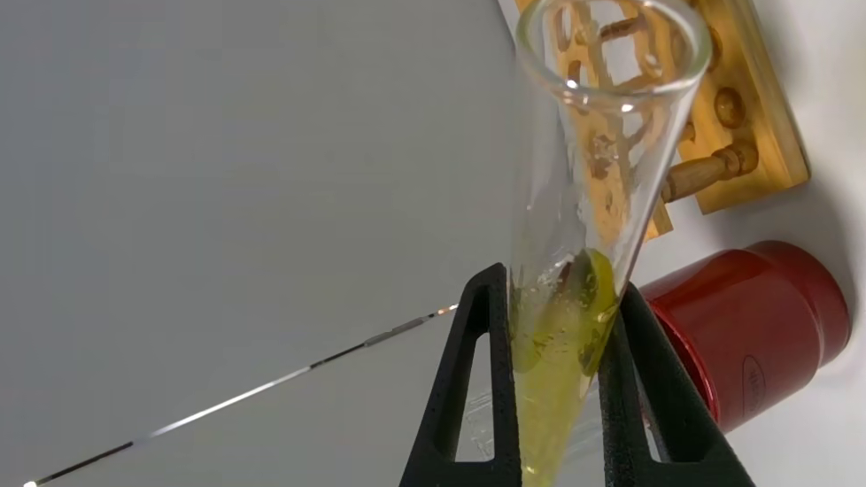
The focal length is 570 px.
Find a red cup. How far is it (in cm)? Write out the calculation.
Pixel: (751, 307)
Edges: (720, 253), (797, 390)
Size in pixels = sqrt((797 - 720)**2 + (390 - 253)**2) = 157 px
Real size ~ 7.4 cm
Distance from the camera = focal length * real size / size in pixels = 570 * 7.4 / 157 = 26.9 cm
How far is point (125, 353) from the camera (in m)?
0.367
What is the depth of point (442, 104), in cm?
43.6
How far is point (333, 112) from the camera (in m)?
0.408
